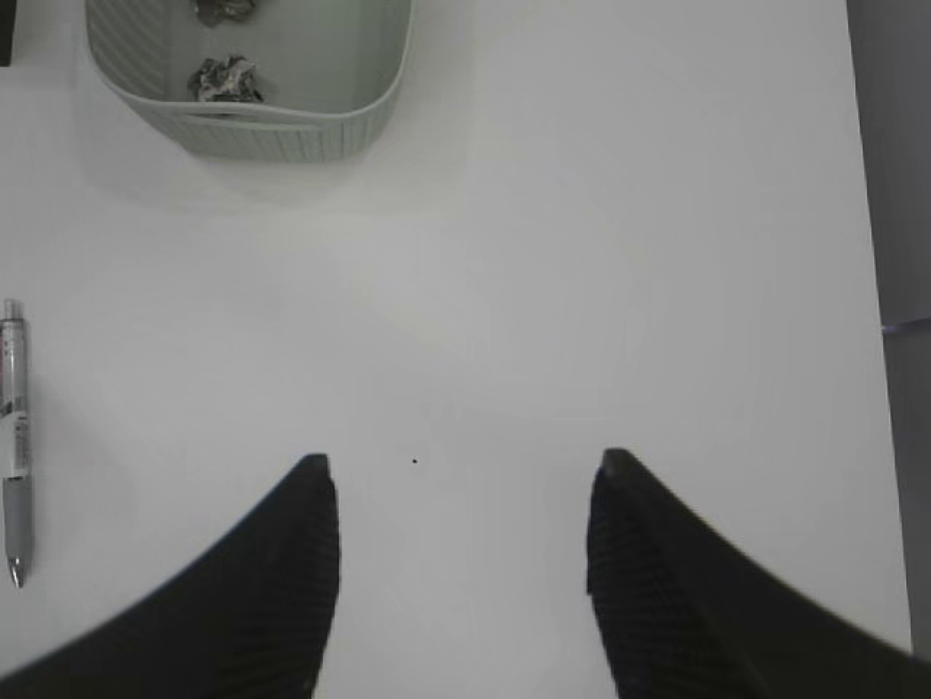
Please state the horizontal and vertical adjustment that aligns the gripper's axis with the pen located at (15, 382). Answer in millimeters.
Left: 233 mm, down: 114 mm

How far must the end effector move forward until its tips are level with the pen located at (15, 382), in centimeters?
24.2 cm

